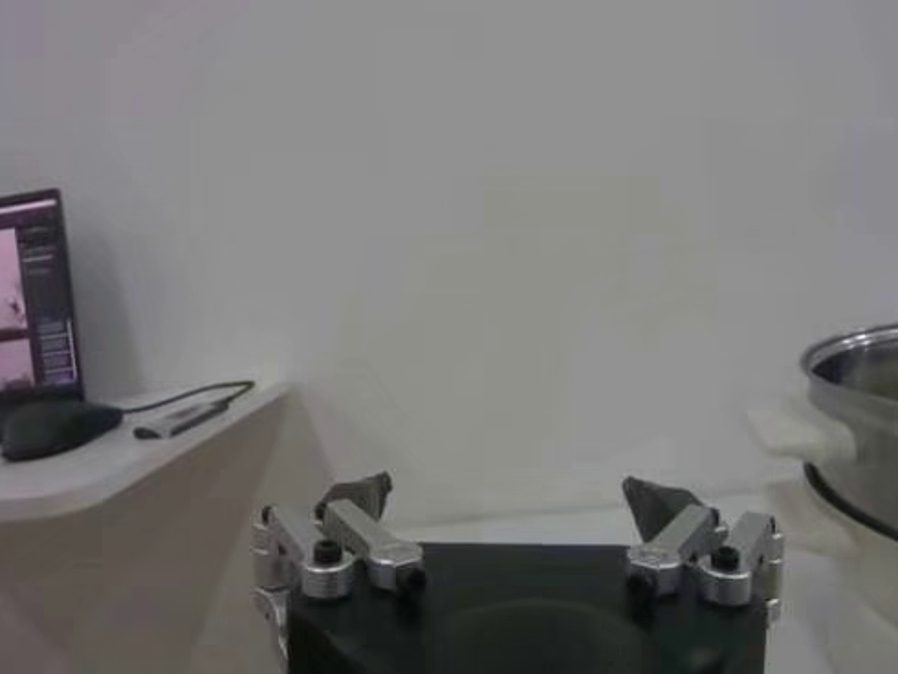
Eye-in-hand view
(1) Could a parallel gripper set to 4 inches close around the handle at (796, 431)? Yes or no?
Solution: yes
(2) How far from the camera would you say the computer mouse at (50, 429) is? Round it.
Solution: Its depth is about 21 inches.
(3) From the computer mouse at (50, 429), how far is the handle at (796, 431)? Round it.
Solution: I'd say 23 inches.
